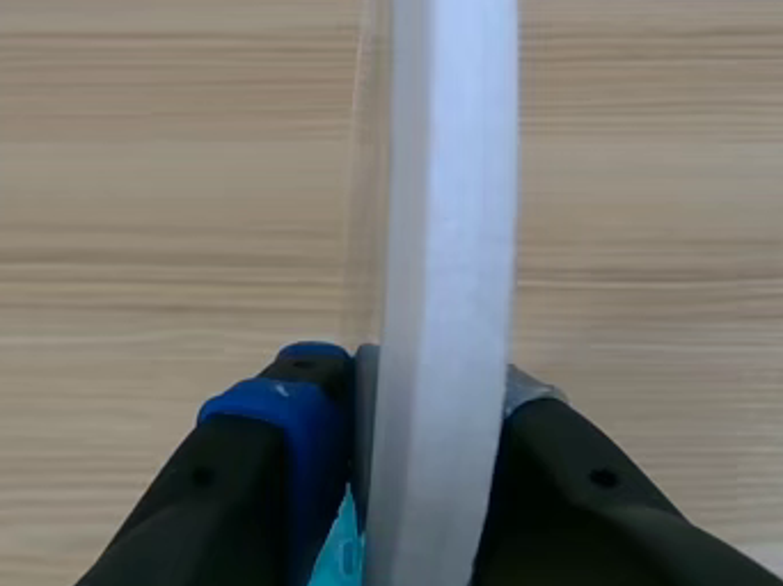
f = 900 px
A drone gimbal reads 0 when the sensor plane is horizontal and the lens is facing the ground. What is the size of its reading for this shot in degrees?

Roughly 41 deg

